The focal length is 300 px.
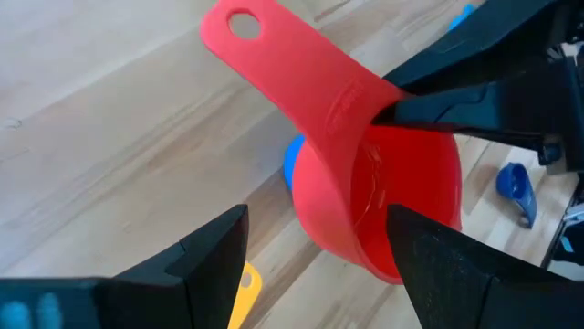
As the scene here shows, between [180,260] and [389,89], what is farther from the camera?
[389,89]

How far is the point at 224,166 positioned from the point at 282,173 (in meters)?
0.05

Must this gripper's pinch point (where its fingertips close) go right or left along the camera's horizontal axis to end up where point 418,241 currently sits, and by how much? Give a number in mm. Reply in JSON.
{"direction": "right", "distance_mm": 25}

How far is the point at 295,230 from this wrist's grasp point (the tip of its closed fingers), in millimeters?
165

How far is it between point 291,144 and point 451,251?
20.1cm

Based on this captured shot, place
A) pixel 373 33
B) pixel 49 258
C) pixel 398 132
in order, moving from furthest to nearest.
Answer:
pixel 373 33, pixel 49 258, pixel 398 132

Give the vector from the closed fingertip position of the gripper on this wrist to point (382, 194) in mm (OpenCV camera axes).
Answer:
(39, -4, 55)

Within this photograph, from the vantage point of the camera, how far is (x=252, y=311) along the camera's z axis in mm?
246

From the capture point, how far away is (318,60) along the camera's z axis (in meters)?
0.10

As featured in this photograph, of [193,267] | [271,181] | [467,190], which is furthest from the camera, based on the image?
[467,190]

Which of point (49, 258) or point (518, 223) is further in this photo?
point (518, 223)

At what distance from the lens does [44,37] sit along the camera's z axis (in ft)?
0.63

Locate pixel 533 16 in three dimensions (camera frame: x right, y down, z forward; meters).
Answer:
(0.070, -0.044, 0.086)

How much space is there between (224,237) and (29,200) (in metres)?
0.18

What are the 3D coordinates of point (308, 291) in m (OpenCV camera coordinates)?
(0.014, 0.115, 0.273)

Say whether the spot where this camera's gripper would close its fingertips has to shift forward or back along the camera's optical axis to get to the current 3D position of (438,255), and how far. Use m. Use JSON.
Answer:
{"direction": "back", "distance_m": 0.035}

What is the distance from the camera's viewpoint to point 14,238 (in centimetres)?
18.0

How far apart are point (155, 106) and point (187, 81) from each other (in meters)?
0.03

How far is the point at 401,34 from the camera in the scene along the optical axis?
35.2 centimetres

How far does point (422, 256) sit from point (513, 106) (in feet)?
0.18

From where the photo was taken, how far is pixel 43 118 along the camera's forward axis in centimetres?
19.0

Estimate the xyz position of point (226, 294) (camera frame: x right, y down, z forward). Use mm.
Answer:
(-19, 36, 82)

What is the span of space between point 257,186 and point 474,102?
0.608 feet

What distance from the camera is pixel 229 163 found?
0.805ft

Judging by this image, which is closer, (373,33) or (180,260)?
(180,260)

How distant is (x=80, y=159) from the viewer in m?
0.20

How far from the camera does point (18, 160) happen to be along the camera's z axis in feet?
0.60
